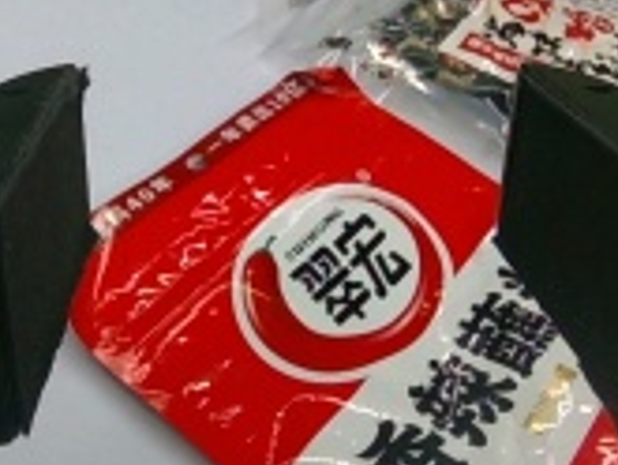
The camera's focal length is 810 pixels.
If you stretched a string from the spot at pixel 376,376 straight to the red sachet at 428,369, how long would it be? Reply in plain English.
The direct distance between the spot at pixel 376,376 and the red sachet at 428,369 works out to 0.017 m.

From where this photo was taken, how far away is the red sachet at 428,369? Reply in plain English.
The photo places the red sachet at 428,369 at a depth of 0.254 m.

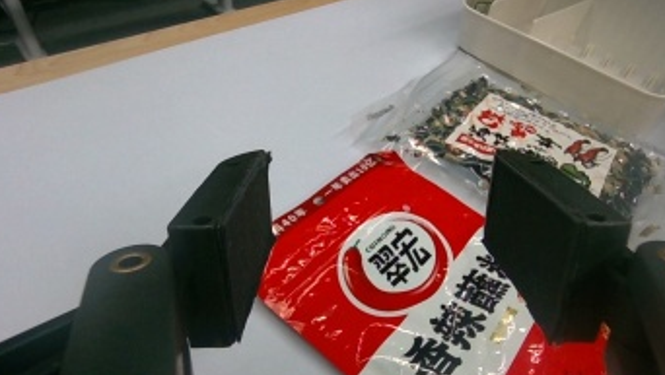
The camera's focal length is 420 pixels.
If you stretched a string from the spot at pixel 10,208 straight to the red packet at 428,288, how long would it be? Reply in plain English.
The direct distance between the spot at pixel 10,208 and the red packet at 428,288 works out to 0.265 m.

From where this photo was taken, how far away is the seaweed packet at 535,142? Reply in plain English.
The photo places the seaweed packet at 535,142 at a depth of 0.342 m.

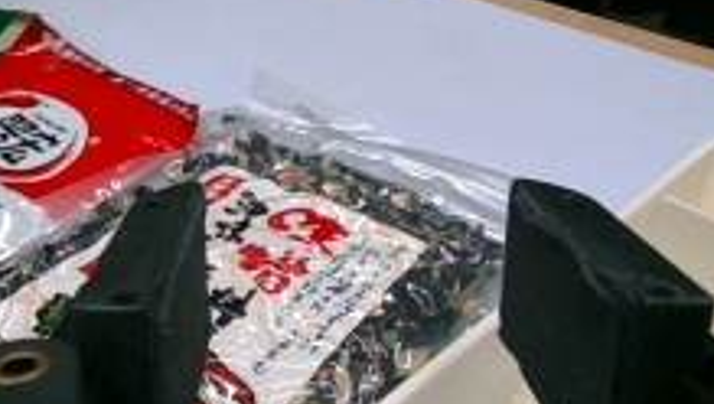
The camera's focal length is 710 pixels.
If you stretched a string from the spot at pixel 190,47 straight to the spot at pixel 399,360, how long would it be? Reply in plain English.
The direct distance between the spot at pixel 190,47 and the spot at pixel 399,360 works out to 0.279 m.

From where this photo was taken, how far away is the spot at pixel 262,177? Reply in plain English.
The photo places the spot at pixel 262,177 at a depth of 0.293 m.

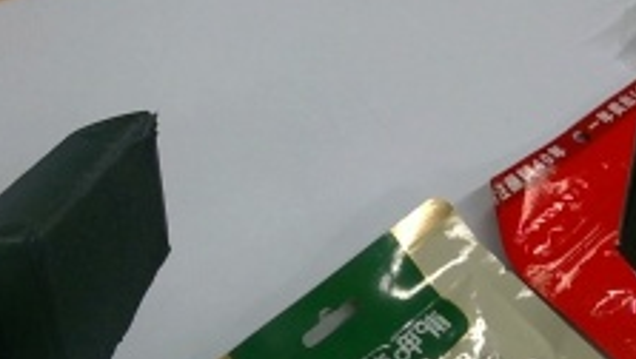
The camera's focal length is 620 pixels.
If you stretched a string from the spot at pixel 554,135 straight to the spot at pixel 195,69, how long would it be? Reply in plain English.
The direct distance between the spot at pixel 554,135 and the spot at pixel 195,69 works out to 0.178 m.

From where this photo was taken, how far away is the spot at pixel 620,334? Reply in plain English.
The photo places the spot at pixel 620,334 at a depth of 0.215 m.

